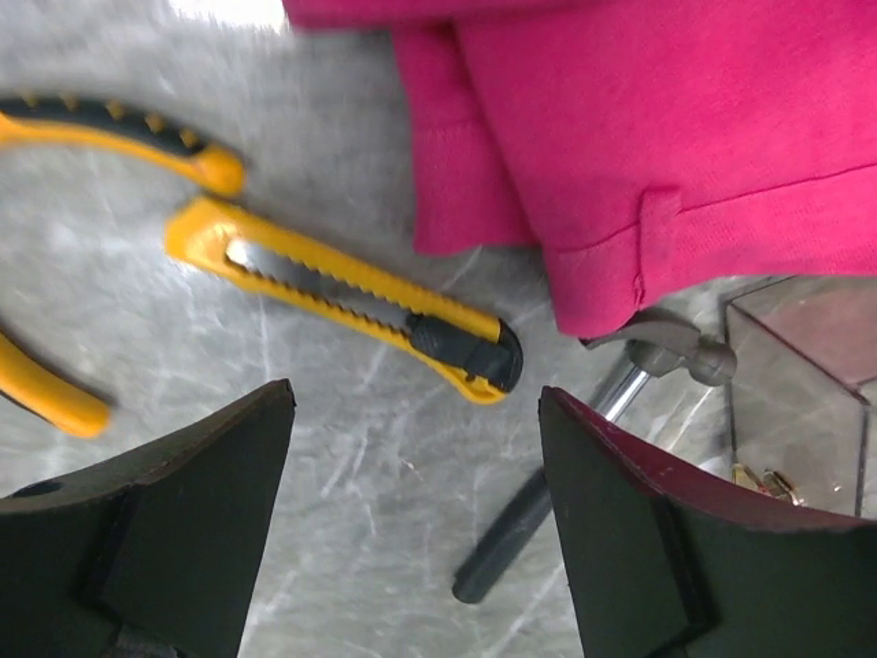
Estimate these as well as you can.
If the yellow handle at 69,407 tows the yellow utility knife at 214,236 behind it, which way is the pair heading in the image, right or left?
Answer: left
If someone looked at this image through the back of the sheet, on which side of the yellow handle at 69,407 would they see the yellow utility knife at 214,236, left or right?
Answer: left
